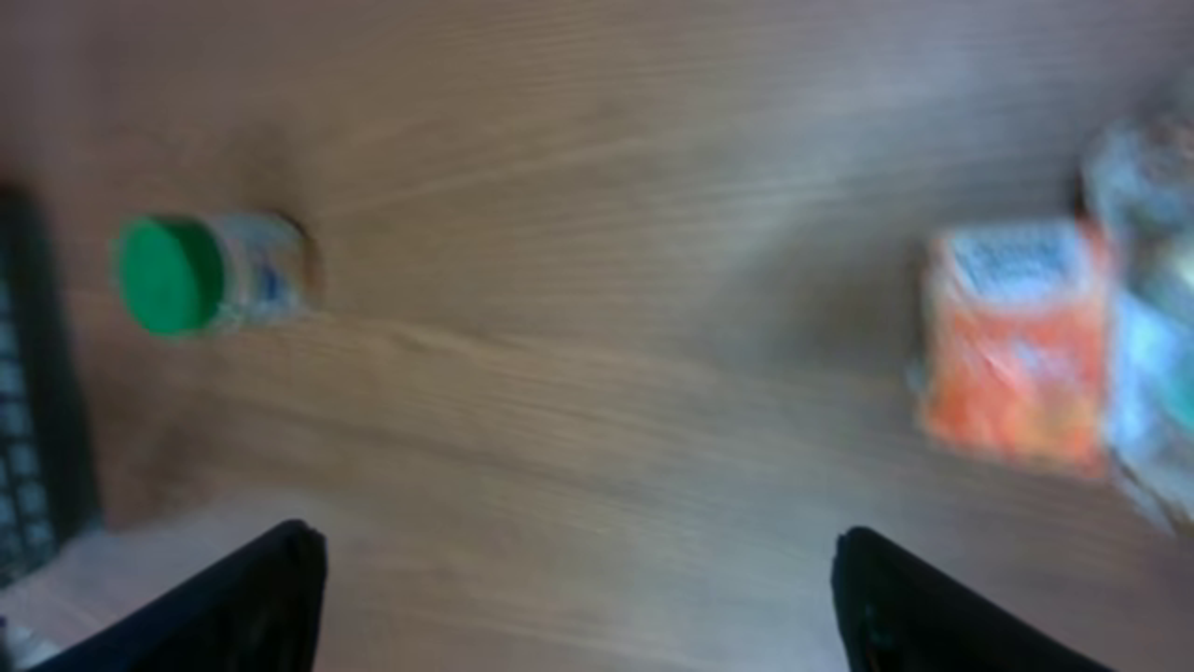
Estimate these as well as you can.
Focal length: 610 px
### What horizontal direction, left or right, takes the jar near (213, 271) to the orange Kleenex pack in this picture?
right

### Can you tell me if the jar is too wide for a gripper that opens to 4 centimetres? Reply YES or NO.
YES.

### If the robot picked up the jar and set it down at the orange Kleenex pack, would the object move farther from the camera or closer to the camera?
closer

